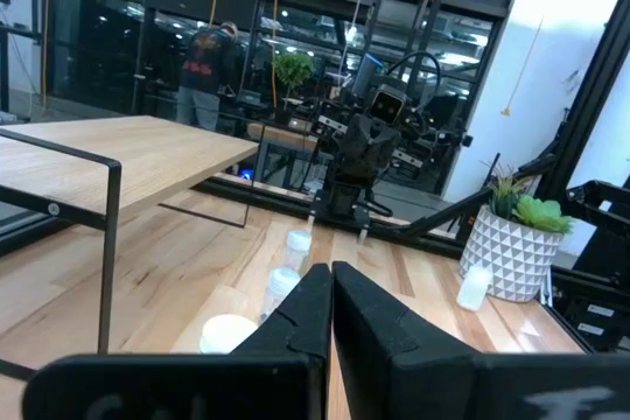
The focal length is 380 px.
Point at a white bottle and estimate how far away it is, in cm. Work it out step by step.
Location: (478, 279)
Endpoints: (465, 308), (483, 267)
Span in the image = sqrt((483 - 465)^2 + (308 - 267)^2) = 45 px
Physical span: about 6.6 cm
Depth = focal length * physical span / span in the image = 380 * 6.6 / 45 = 55.7 cm
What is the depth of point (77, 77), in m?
3.934
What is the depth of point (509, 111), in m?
4.020
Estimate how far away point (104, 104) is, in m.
4.011
